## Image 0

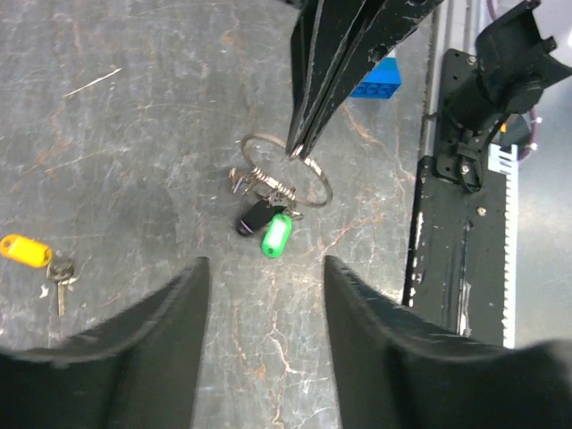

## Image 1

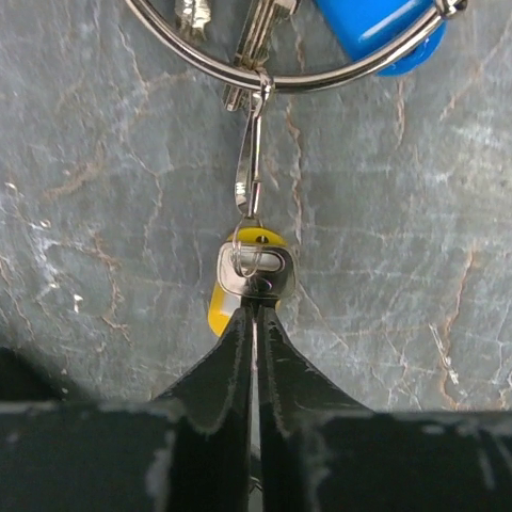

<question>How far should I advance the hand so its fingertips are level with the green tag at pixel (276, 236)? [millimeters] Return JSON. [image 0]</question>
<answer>{"answer_mm": 151}</answer>
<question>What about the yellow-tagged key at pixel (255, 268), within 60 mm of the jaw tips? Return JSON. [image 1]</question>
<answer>{"answer": true}</answer>
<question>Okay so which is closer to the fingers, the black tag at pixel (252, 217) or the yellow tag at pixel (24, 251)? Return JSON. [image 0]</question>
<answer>{"answer": "black tag"}</answer>
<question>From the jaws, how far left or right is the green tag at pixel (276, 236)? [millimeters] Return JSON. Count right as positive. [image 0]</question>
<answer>{"right_mm": 10}</answer>
